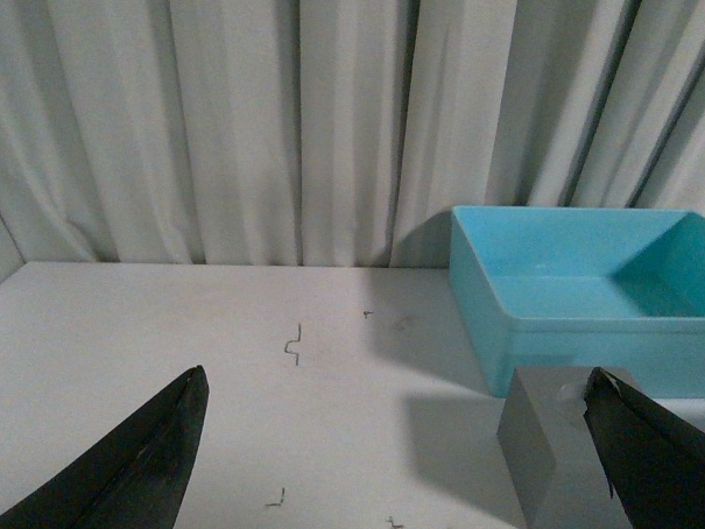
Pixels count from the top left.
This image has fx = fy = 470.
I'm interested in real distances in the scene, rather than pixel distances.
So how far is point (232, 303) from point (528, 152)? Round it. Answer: 41 cm
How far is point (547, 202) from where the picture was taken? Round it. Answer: 60 cm
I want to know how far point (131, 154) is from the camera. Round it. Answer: 55 cm
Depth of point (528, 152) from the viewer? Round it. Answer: 58 cm
